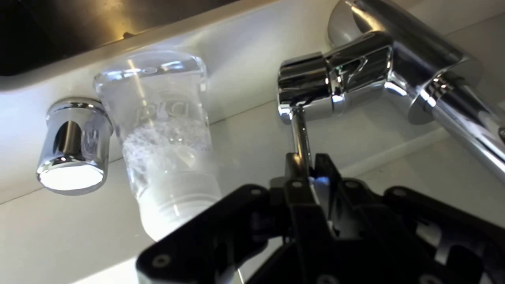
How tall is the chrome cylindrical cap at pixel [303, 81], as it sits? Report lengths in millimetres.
Around 82 millimetres.
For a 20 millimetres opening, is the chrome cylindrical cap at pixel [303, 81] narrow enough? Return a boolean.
False
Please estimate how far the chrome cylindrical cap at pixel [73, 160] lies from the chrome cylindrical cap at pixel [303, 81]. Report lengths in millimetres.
Around 162 millimetres.
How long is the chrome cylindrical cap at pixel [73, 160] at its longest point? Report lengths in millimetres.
Around 72 millimetres.
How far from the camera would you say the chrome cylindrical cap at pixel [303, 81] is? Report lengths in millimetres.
Around 195 millimetres.
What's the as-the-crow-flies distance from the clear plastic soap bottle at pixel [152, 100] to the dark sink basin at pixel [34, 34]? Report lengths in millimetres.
Around 176 millimetres.
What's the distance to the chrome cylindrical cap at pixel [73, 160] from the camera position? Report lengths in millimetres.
Around 191 millimetres.
